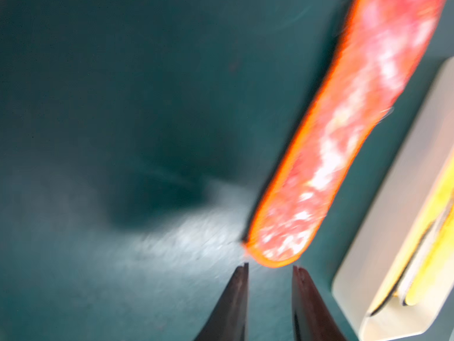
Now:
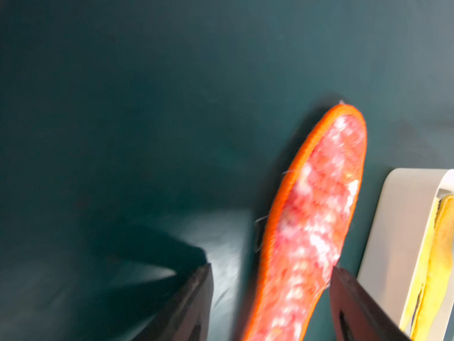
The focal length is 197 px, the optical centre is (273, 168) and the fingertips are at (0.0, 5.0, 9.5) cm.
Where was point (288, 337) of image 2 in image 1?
[344, 139]
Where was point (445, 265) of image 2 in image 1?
out of view
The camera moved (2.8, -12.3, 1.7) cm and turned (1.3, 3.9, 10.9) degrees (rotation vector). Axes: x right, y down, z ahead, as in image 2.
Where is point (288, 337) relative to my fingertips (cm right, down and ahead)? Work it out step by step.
Match in image 1: (344, 139)
Lens distortion: small
Without the rotation = (344, 139) rotated by (-1.3, -3.9, -10.9) degrees = (323, 133)
Parallax in y = 133 - 337 = -204 px
Pixels from centre = 133 - 168 = -35 px
Depth = (focal length · move down - pixels from centre · move ahead) / parallax = (197 · (-12.3) - (-35) · 1.7) / (-204) = (-2423.1 - (-59.5)) / (-204) = -2363.6 / (-204) = 11.6 cm
Right of the camera ≈ 0.9 cm
Down from the camera ≈ 9.3 cm
Offset = (right, down, depth) - fingertips = (0.9, 9.3, 11.6) - (0.0, 5.0, 9.5) = (0.9, 4.3, 2.1) cm
Is that point where the fingertips would close? no
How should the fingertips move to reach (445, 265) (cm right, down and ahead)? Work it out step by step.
Match in image 1: out of view, so can't triangulate
Estimated depth ≈ 22.9 cm
Right of the camera ≈ 20.1 cm
Down from the camera ≈ 10.6 cm
Offset = (right, down, depth) - fingertips = (20.1, 10.6, 22.9) - (0.0, 5.0, 9.5) = (20.1, 5.6, 13.4) cm
Is that point where the fingertips would close? no
